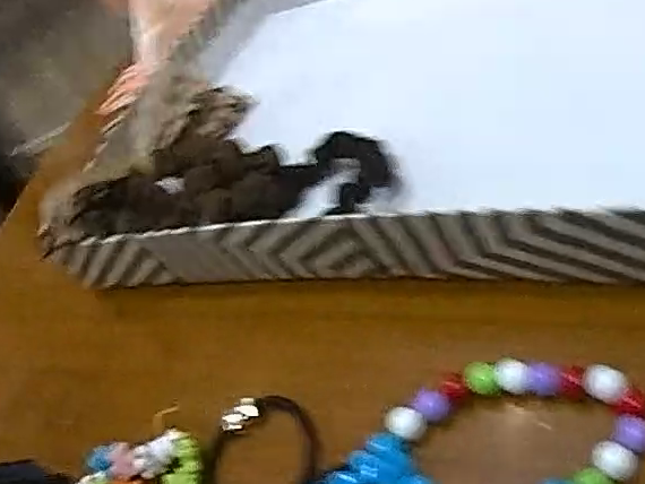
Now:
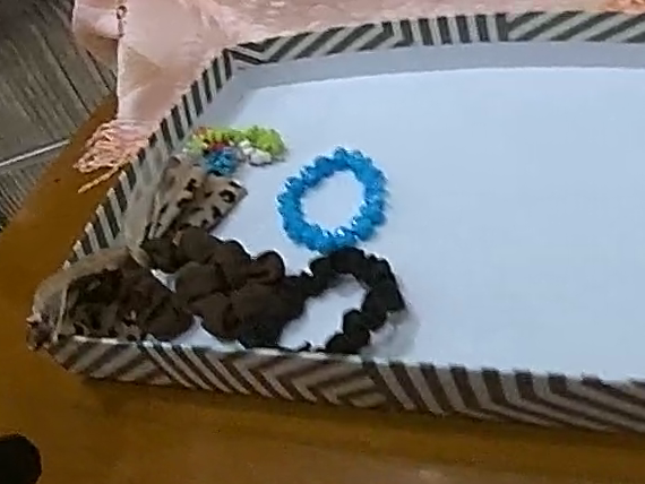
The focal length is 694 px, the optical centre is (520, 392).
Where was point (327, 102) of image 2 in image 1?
[336, 17]
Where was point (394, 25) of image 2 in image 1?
out of view
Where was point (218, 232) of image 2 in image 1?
[224, 138]
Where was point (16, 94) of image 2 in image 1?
[56, 71]
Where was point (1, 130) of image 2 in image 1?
[44, 105]
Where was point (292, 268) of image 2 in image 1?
[289, 159]
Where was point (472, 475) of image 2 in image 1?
[458, 335]
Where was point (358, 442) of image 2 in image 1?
[347, 313]
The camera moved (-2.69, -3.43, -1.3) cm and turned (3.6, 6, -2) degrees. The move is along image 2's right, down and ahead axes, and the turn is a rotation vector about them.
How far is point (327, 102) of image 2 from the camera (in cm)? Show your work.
In image 1: (336, 17)
Lens distortion: too large to triangulate
Depth ≈ 37.1 cm
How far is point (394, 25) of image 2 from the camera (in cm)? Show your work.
In image 1: out of view, so can't triangulate
Depth ≈ 34.8 cm
